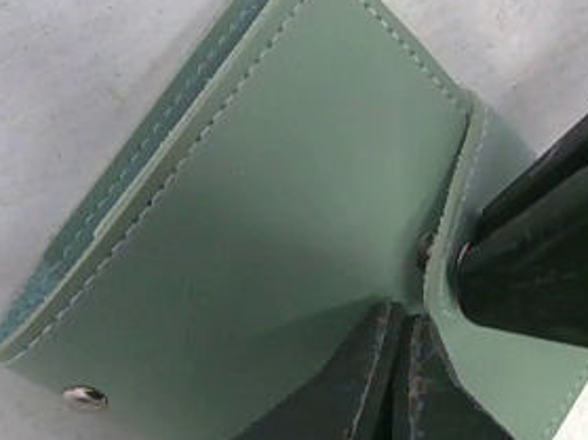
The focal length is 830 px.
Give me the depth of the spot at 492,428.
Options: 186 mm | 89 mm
89 mm
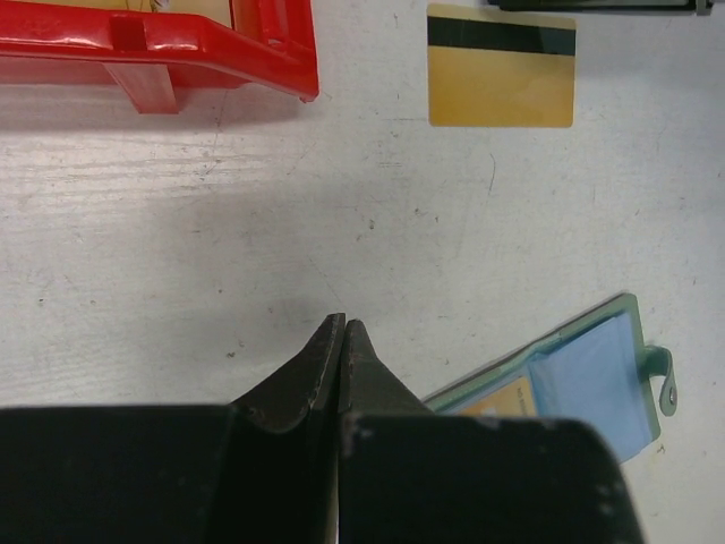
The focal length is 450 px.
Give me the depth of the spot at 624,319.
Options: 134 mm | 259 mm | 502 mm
259 mm
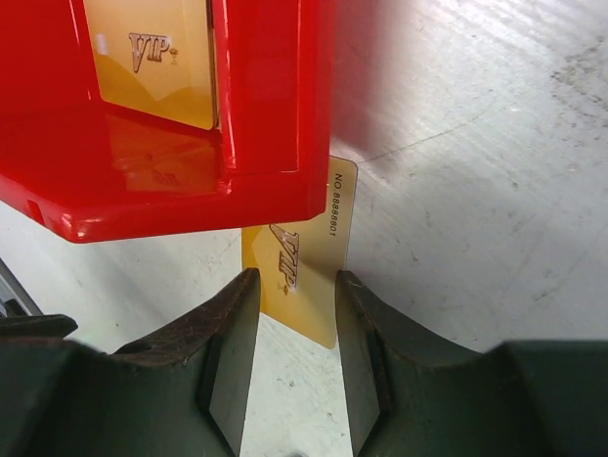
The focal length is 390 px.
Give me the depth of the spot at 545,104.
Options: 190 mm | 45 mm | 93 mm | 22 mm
93 mm
